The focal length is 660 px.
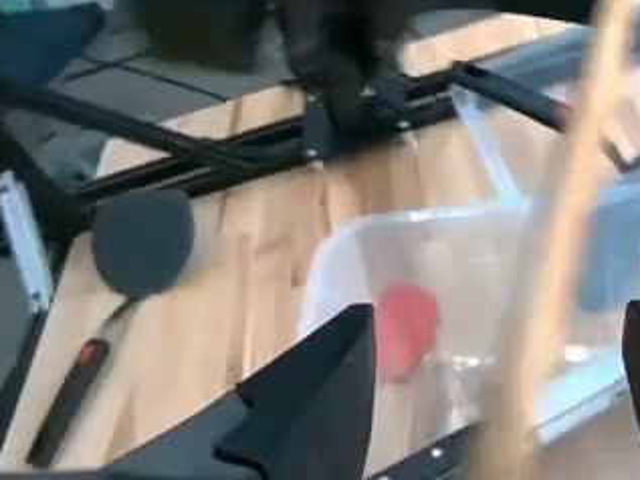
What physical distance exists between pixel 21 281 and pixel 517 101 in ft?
1.946

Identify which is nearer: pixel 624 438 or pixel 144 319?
pixel 624 438

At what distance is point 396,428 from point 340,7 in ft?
1.203

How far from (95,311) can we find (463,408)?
41.7 centimetres

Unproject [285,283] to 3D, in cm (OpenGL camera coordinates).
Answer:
(-3.0, -4.2, -65.6)

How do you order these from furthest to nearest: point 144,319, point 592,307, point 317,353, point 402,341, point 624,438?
point 144,319, point 402,341, point 592,307, point 624,438, point 317,353

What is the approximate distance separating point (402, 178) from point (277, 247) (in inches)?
5.90

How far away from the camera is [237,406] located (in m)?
0.073

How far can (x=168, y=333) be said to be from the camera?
0.669 metres

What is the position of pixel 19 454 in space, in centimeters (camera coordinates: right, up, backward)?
(-25.8, -18.8, -63.5)

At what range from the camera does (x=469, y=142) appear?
0.698 meters

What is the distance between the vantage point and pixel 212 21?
0.590 feet

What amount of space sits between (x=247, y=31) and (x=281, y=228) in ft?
1.747

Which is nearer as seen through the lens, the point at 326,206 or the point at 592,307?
the point at 592,307

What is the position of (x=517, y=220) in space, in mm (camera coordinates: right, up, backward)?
(127, 12, -404)

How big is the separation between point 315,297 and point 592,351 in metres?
0.226

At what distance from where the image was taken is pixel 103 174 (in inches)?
35.16

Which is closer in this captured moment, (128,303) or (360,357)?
(360,357)

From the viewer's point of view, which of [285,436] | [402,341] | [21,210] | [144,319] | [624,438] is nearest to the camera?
[285,436]

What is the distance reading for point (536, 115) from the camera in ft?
1.622

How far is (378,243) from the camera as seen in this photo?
443 millimetres

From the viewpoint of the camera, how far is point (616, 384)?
410mm

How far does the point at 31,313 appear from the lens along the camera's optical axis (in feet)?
2.531
